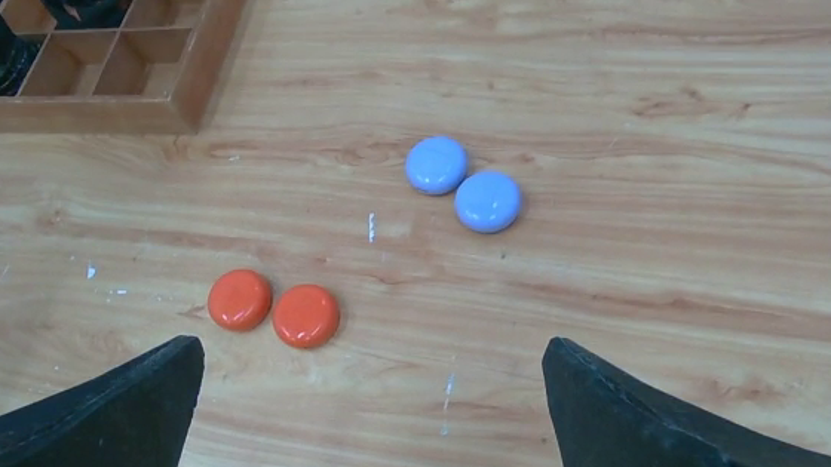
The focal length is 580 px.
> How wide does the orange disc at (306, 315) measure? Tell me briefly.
4.8 centimeters wide.
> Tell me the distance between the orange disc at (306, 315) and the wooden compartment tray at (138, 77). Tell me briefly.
My estimate is 34.2 centimeters.
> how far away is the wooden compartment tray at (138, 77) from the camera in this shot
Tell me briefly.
58.1 centimeters.
